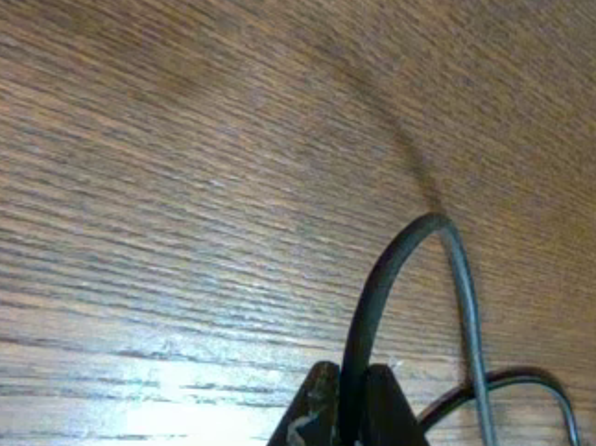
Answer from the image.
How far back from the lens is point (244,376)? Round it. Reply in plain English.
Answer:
Along the camera's viewing axis, point (244,376) is 6 inches out.
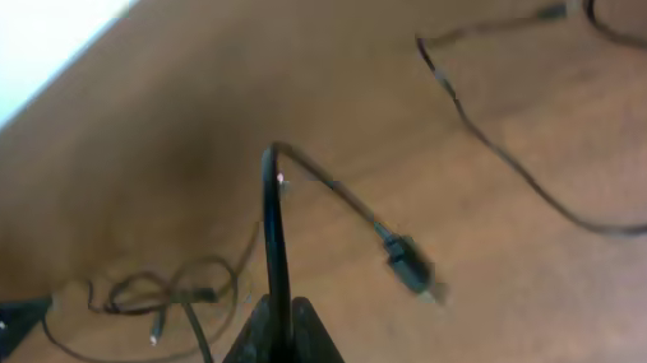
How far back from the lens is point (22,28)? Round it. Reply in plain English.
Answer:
Along the camera's viewing axis, point (22,28) is 22 inches out.
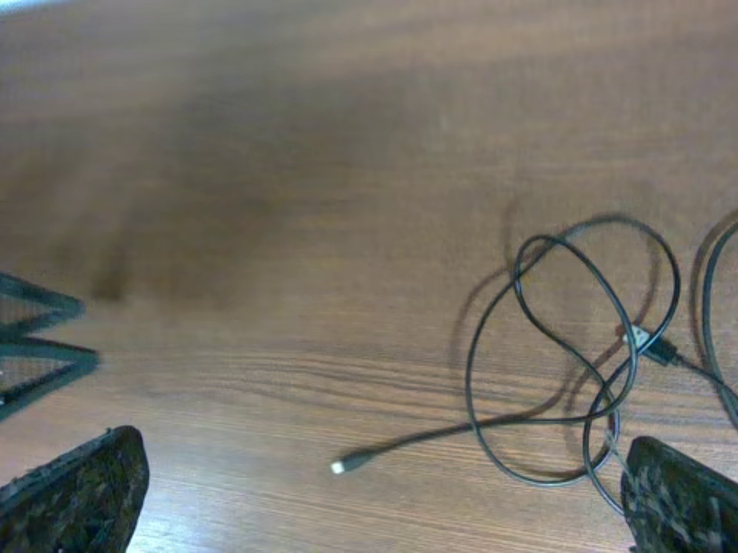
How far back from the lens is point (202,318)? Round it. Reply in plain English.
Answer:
Along the camera's viewing axis, point (202,318) is 17 inches out.
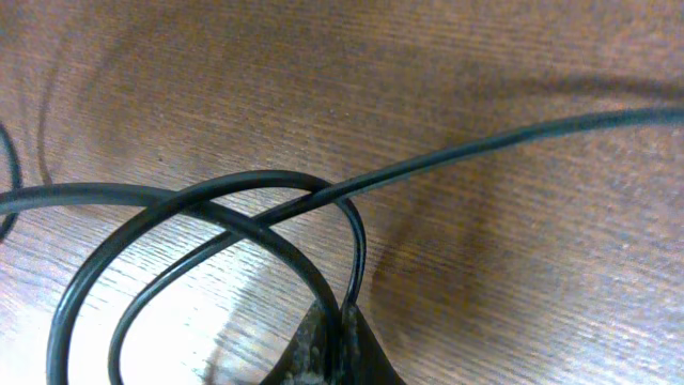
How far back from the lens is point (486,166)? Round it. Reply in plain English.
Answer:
Along the camera's viewing axis, point (486,166) is 4 inches out.
